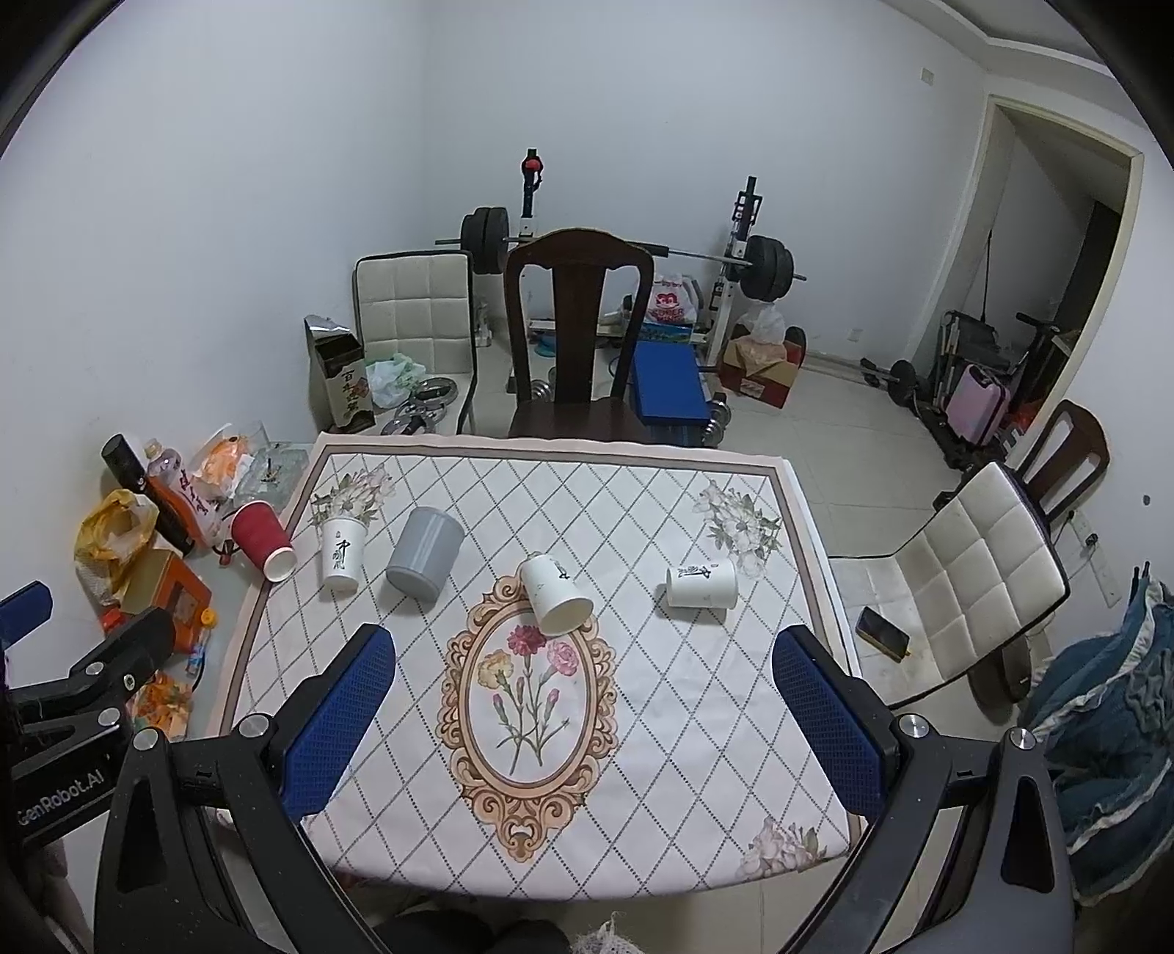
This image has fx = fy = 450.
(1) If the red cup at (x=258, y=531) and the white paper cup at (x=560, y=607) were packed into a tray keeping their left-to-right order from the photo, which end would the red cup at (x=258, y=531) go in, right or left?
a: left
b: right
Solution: a: left
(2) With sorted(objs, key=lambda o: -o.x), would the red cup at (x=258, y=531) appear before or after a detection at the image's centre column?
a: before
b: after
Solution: b: after
